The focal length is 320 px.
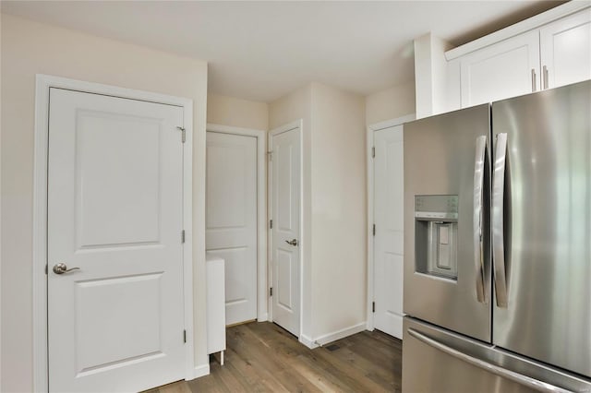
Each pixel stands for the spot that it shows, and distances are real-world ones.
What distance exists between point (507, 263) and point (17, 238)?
2595 millimetres

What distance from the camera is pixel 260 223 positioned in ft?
11.7

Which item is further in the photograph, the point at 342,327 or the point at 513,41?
the point at 342,327

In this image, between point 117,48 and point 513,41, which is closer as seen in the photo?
point 513,41

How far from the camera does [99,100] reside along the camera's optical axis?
2.10 meters

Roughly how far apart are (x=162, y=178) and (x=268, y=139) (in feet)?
5.04

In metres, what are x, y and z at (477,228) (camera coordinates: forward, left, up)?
(1.39, -0.80, -0.14)

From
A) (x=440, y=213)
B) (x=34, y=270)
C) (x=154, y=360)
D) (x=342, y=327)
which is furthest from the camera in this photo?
(x=342, y=327)

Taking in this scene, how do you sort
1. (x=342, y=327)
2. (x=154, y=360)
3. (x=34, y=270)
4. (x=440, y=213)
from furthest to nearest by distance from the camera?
1. (x=342, y=327)
2. (x=154, y=360)
3. (x=34, y=270)
4. (x=440, y=213)

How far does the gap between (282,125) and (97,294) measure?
7.31 ft

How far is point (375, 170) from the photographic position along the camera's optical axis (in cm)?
327

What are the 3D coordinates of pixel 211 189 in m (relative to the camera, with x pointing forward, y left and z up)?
(3.30, 0.88, 0.07)

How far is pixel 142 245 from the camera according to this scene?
224 cm

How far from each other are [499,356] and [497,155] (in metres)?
0.86

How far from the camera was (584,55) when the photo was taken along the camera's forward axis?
4.92 ft

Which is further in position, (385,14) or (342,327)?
(342,327)

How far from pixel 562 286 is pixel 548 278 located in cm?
5

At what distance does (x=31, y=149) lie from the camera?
1.91m

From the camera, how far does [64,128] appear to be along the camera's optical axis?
2.00 m

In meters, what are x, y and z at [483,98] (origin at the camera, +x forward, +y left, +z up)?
(1.88, -1.11, 0.58)

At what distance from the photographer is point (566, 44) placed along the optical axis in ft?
5.11

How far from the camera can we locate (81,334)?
2.04m

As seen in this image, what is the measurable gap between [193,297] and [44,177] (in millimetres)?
1268
